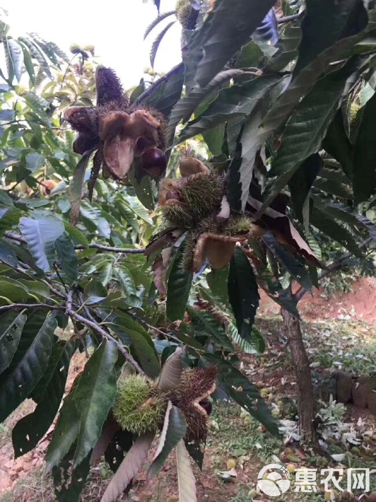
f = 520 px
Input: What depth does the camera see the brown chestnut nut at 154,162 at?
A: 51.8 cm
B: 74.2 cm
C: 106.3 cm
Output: A: 51.8 cm
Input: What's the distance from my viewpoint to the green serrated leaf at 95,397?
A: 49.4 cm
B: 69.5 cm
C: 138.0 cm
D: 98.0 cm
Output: A: 49.4 cm
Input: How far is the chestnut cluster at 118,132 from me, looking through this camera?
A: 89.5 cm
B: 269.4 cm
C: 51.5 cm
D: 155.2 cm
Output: C: 51.5 cm
